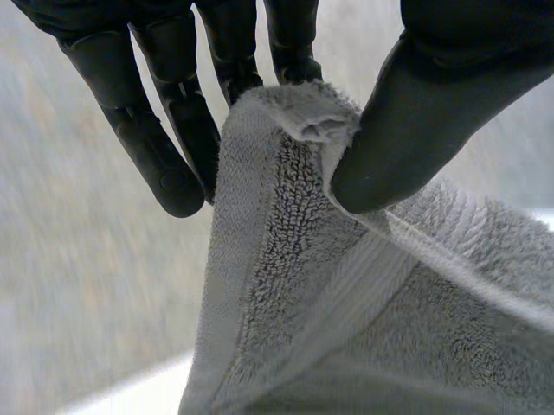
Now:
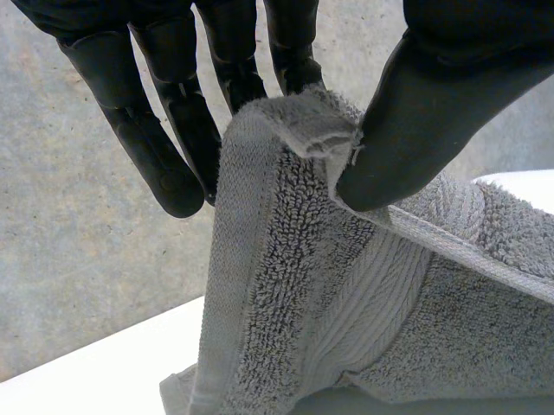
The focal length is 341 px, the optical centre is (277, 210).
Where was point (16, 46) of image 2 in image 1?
[28, 94]
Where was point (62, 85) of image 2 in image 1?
[70, 130]
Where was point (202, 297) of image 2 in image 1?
hidden
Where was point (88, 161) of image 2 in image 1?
[93, 207]
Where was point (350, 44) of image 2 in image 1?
[359, 86]
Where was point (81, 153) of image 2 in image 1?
[87, 199]
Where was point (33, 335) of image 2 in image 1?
[24, 393]
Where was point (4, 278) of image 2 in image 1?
out of view
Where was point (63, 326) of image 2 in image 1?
[58, 382]
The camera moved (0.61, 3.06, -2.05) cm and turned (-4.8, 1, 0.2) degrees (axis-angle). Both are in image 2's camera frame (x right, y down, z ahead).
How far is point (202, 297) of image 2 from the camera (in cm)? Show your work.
Match in image 1: hidden, so can't triangulate
Depth ≈ 60.8 cm
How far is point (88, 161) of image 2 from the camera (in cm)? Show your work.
Match in image 1: (93, 207)
Lens distortion: small
Corrected for the turn = (93, 207) rotated by (4.8, -1, -0.2) degrees = (84, 179)
Shift in y = 179 − 161 = 18 px
Pixels from centre = 179 − 210 = -31 px
Depth = (focal length × move down − pixels from centre × move ahead) ÷ shift = (341 × 3.06 − (-31) × (-2.05)) ÷ 18 = (1043.46 − 63.55) ÷ 18 = 979.91 ÷ 18 = 54.4 cm
